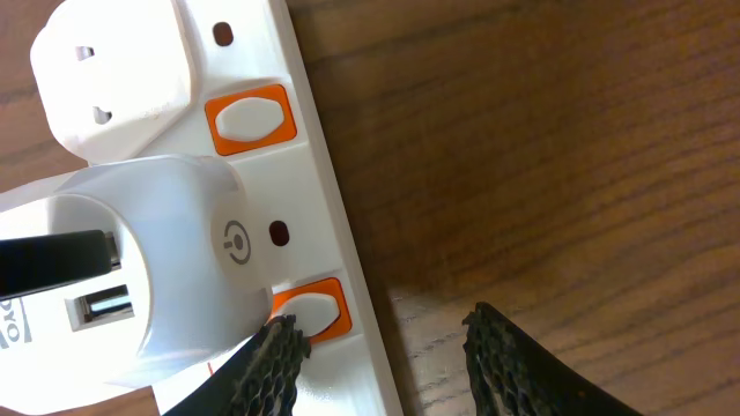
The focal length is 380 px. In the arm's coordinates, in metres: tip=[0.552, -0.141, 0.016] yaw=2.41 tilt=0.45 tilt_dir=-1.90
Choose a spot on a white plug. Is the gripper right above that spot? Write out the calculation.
White plug: pixel (111, 64)
Spot straight below the gripper: (371, 332)
Error right in the image ~ -0.069 m
Error up in the image ~ 0.072 m
Image right, in the arm's axes = (cos(yaw), sin(yaw)) = (cos(2.41), sin(2.41)) = (-0.744, 0.668)
Image up, in the arm's axes = (-sin(yaw), cos(yaw)) = (-0.668, -0.744)
Move = error right * image right + error up * image up = -0.069 * (-0.744, 0.668) + 0.072 * (-0.668, -0.744) = (0.003, -0.100) m
New position = tip + move = (0.552, -0.141) + (0.003, -0.100) = (0.555, -0.241) m
Distance to move = sqrt(0.003**2 + (-0.100)**2) = 0.100 m
Lined up (within 0.02 m)? 0.100 >= 0.02, so no
